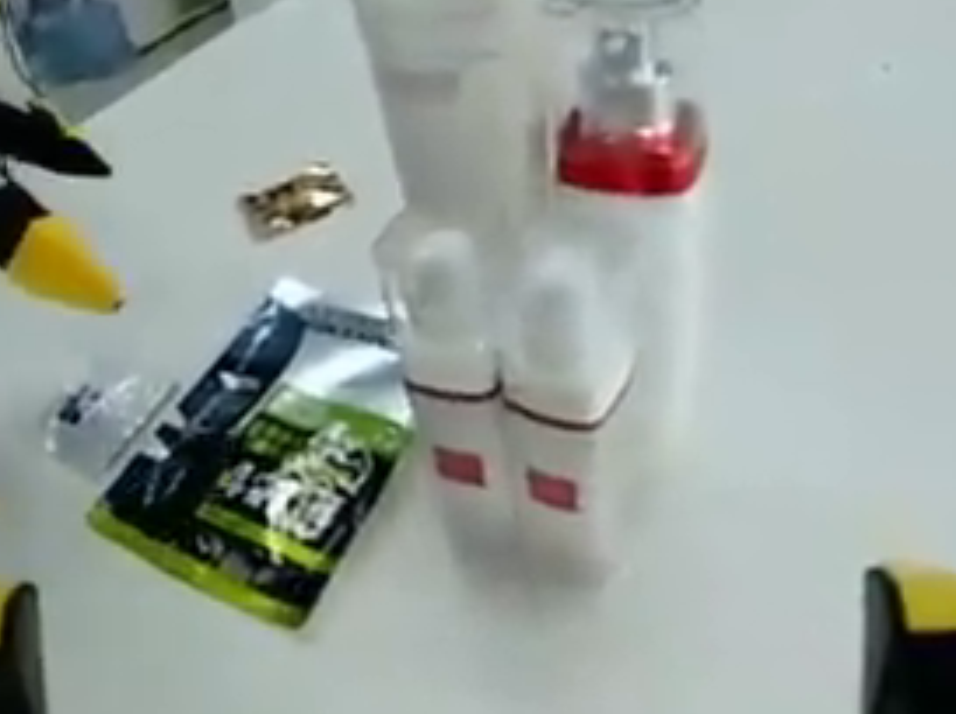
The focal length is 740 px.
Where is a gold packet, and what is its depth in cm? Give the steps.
Pixel: (302, 197)
Opposite edges: (246, 222), (342, 179)
Size in the image = sqrt((342 - 246)^2 + (222 - 179)^2) = 105 px
Actual size ≈ 6.6 cm
Distance from the camera = focal length * actual size / size in the image = 740 * 6.6 / 105 = 46.5 cm
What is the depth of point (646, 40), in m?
0.168
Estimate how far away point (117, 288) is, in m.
0.277
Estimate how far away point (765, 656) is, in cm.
18.3
